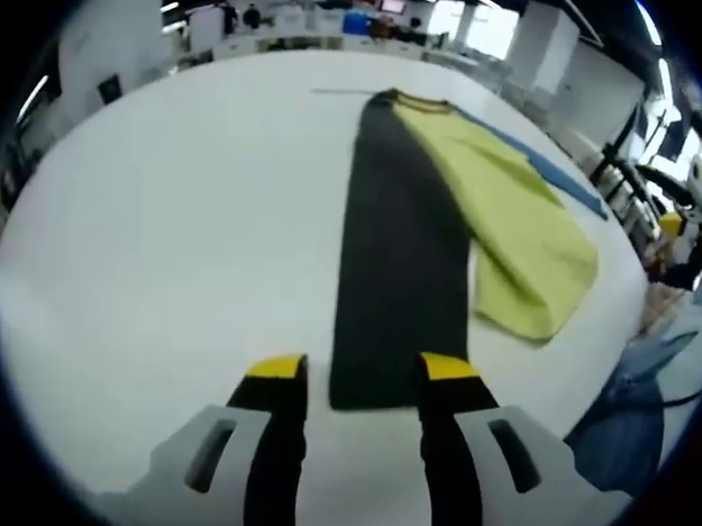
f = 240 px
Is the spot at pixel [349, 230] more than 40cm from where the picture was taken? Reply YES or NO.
NO.
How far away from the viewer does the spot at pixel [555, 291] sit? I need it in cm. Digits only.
16.7
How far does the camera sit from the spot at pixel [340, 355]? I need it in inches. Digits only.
5.2
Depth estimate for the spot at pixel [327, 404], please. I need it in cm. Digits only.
11.7
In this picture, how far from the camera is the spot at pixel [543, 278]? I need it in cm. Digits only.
17.3
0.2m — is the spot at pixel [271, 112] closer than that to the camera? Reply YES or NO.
NO.
